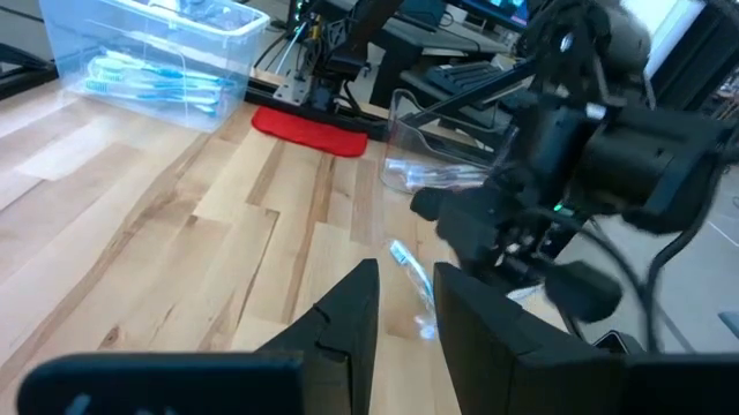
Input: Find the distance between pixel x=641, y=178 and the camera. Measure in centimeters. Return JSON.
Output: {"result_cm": 23.2}
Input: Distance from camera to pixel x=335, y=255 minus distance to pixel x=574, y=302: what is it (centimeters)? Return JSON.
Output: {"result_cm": 16.0}
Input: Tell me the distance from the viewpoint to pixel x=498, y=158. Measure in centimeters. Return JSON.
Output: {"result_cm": 70.5}
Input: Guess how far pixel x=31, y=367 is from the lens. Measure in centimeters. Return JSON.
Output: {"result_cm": 24.5}
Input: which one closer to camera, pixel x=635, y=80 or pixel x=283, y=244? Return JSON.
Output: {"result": "pixel x=635, y=80"}
